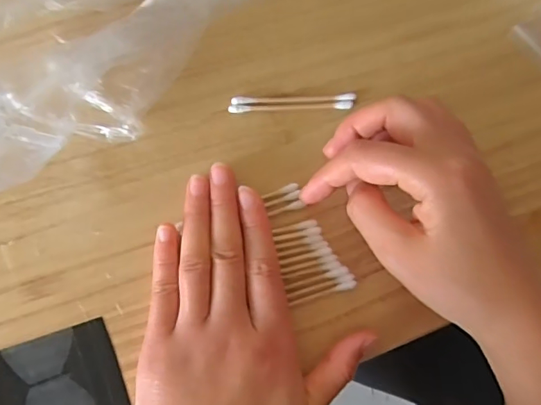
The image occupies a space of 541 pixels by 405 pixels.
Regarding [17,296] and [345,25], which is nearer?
[17,296]

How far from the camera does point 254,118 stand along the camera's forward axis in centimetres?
29.1

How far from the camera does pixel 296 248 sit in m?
0.279

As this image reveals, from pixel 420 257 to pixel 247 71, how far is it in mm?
147

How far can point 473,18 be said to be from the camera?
30.7 cm

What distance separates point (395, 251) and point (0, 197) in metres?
0.216

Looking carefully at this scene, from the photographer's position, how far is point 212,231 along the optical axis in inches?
10.50

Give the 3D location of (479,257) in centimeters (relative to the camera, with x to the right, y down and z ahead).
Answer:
(9.3, 2.5, 22.2)

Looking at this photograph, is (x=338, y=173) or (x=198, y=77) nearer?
(x=338, y=173)

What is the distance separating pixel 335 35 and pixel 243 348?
0.187m

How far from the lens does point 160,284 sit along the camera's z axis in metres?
0.264

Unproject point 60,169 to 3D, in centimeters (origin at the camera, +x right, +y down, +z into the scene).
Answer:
(-11.8, -1.9, 28.1)

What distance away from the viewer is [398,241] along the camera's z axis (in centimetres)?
23.2

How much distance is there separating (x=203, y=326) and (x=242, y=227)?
0.183 feet

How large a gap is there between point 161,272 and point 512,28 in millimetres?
256

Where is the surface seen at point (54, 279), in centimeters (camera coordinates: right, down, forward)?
(-11.7, 4.2, 27.2)

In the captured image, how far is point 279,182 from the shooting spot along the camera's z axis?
0.286 m

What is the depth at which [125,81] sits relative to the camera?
0.913 ft

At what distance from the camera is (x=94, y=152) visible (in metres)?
0.285

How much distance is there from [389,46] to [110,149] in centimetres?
17.6
